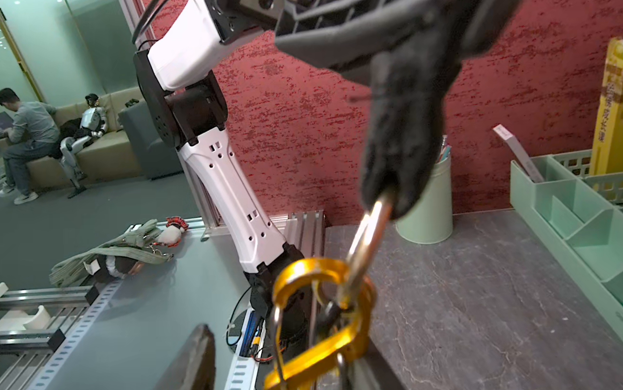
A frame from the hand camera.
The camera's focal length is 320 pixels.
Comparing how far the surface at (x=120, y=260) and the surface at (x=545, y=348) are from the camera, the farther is the surface at (x=120, y=260).
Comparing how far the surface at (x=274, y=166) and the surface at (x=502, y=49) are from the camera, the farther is the surface at (x=274, y=166).
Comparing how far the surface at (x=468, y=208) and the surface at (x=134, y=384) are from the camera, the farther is the surface at (x=468, y=208).
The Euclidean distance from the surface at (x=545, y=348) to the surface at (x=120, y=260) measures 77 centimeters.
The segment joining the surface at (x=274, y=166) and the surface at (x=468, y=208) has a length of 45 centimeters.
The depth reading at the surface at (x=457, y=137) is 70 centimeters.
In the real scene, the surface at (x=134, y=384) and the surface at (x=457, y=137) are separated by 73 centimeters, point to point.
